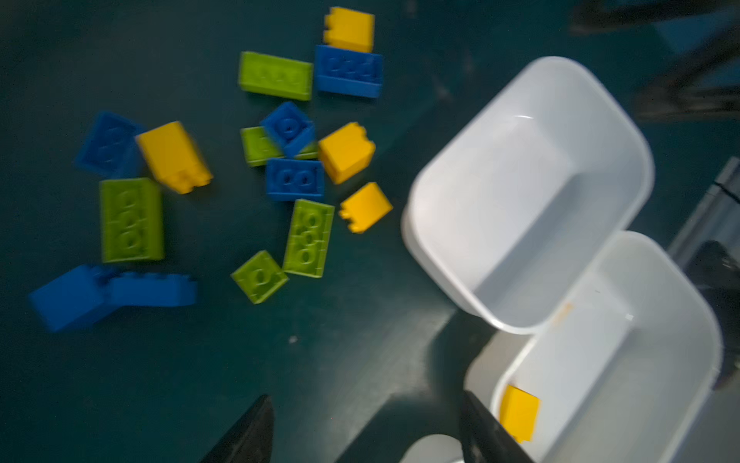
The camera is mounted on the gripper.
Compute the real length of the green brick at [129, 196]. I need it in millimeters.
63 mm
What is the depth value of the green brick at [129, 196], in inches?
9 in
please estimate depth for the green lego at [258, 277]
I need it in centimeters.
23 cm
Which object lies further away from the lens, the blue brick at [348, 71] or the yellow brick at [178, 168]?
the blue brick
